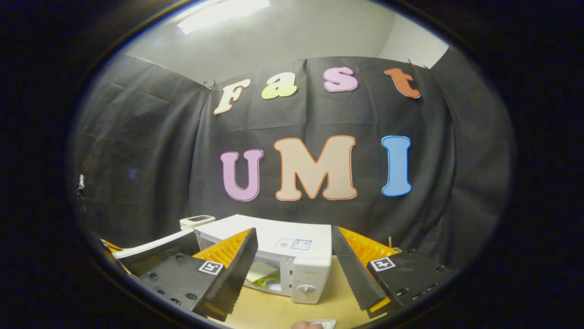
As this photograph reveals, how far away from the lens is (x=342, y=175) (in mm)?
616

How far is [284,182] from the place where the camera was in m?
0.688

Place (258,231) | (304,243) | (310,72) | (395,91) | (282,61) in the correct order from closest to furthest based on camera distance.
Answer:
(304,243), (258,231), (395,91), (310,72), (282,61)

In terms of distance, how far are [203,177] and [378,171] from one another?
3.318 ft

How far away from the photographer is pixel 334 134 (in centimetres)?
65.1

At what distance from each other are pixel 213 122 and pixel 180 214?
0.772m

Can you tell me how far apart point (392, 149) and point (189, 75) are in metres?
1.915

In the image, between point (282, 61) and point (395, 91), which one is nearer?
point (395, 91)

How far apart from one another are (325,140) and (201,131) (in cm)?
89.1

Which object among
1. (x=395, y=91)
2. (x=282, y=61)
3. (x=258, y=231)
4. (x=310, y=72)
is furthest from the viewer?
(x=282, y=61)

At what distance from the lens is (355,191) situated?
1.952 feet

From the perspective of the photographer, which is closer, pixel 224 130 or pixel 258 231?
pixel 258 231

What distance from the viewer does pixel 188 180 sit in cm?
85.9

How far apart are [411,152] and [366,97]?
0.392 m

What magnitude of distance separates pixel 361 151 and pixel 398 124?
0.271 m

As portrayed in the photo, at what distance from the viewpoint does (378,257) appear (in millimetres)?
75

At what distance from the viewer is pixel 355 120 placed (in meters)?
0.628

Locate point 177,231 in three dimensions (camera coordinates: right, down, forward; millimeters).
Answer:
(-771, 488, 660)

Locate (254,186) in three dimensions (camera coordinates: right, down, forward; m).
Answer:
(-0.192, 0.108, 0.727)

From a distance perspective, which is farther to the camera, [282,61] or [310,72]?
[282,61]

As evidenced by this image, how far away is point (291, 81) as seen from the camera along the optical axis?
2.507ft

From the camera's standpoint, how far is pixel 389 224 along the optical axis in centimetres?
53.7

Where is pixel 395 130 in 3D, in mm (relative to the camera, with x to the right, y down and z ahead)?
(502, -206, 562)
